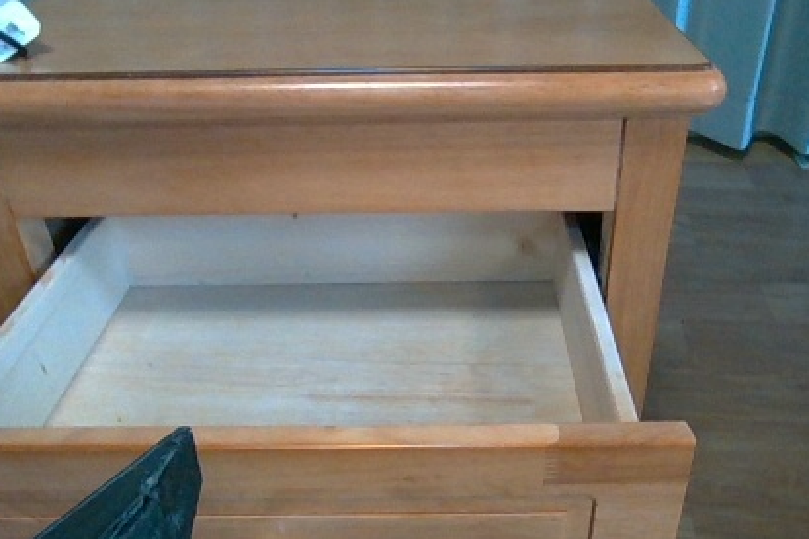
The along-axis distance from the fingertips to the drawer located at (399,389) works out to 13 inches.
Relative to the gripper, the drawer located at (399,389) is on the left.
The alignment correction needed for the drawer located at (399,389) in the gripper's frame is 1 inch left and 10 inches down.
